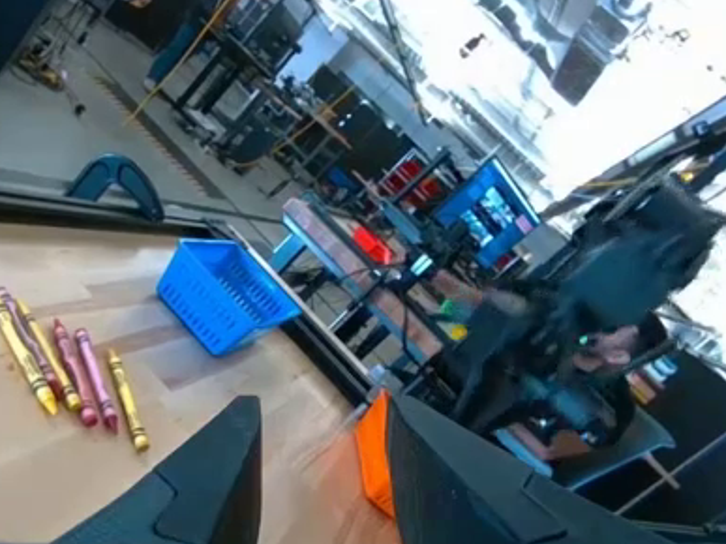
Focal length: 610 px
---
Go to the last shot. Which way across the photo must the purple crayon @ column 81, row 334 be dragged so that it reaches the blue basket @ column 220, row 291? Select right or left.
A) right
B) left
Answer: A
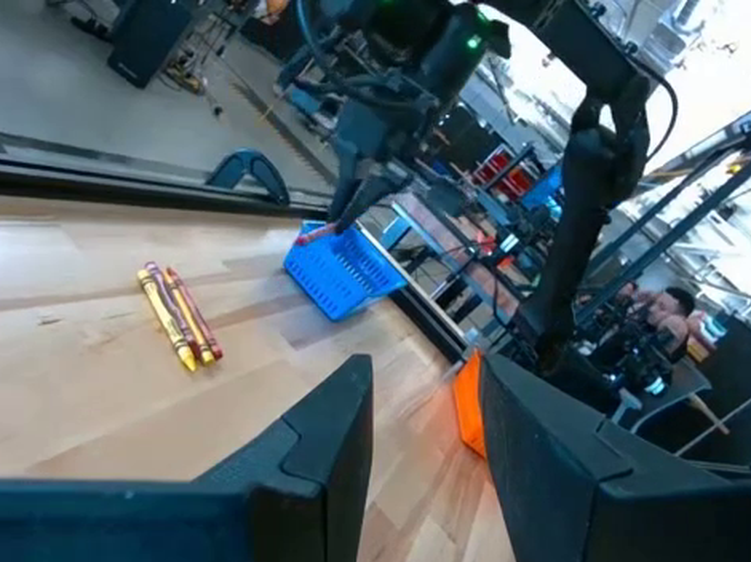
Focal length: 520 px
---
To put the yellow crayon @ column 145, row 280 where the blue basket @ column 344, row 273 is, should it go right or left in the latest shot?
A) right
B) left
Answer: A
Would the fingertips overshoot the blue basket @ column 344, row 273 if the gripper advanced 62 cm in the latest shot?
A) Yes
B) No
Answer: A
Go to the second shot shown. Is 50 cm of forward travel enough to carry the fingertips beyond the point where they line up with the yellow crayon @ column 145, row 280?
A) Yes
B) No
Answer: A
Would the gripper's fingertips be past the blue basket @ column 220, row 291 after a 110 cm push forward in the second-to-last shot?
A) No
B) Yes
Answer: B
